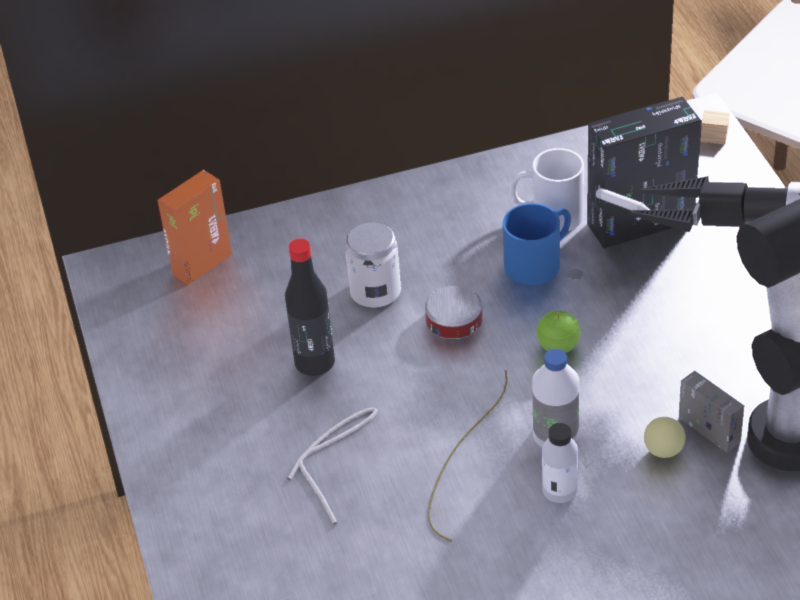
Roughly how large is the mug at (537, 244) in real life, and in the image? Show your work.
Actual size ≈ 12.3 cm
Edges: (537, 203), (537, 284)
Size in pixels = 284 − 203 = 81 px
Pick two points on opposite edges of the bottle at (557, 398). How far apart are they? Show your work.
Actual size ≈ 6.2 cm
Edges: (532, 398), (578, 398)
Size in pixels = 578 − 532 = 46 px
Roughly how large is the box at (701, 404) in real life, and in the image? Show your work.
Actual size ≈ 10.3 cm
Edges: (680, 388), (741, 433)
Size in pixels = √((741 − 680)² + (433 − 388)²) = 76 px
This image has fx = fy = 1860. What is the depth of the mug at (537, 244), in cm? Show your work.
Distance from the camera = focal length × actual size / size in pixels = 1860 × 12.3 / 81 = 282.4 cm
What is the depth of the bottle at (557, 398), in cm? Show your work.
Distance from the camera = focal length × actual size / size in pixels = 1860 × 6.2 / 46 = 250.7 cm
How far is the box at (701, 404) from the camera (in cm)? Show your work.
Distance from the camera = focal length × actual size / size in pixels = 1860 × 10.3 / 76 = 252.1 cm
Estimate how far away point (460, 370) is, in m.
2.708
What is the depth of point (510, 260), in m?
2.812
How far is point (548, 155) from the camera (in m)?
2.890
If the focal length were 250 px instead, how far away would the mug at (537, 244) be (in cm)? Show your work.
Distance from the camera = focal length × actual size / size in pixels = 250 × 12.3 / 81 = 38.0 cm
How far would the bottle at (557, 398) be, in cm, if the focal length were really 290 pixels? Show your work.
Distance from the camera = focal length × actual size / size in pixels = 290 × 6.2 / 46 = 39.1 cm
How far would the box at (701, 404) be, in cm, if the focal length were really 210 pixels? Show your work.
Distance from the camera = focal length × actual size / size in pixels = 210 × 10.3 / 76 = 28.5 cm
